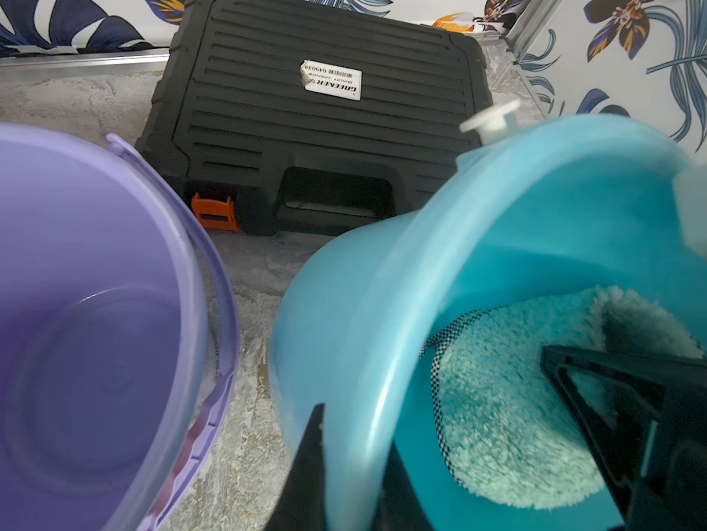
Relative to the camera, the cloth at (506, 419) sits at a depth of 6.3 inches.
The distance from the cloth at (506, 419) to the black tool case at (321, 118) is 11.0 inches.
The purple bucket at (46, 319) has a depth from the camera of 10.5 inches.
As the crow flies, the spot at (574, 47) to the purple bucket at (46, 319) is 29.8 inches.
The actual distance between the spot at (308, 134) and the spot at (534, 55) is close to 20.1 inches.
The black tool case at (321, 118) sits 12.4 inches from the camera.
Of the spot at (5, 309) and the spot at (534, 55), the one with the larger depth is the spot at (534, 55).
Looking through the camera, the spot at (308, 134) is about 12.1 inches away.
